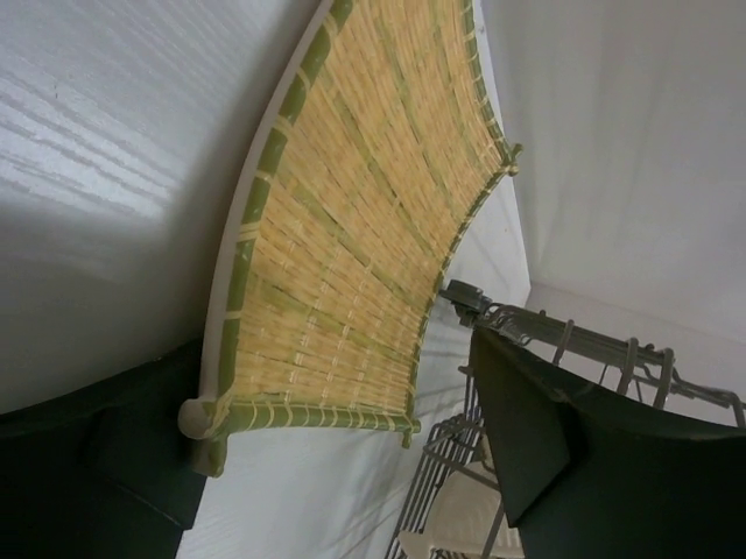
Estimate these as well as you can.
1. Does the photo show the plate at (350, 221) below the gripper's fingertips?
no
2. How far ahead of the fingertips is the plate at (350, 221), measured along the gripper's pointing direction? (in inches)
about 2 inches
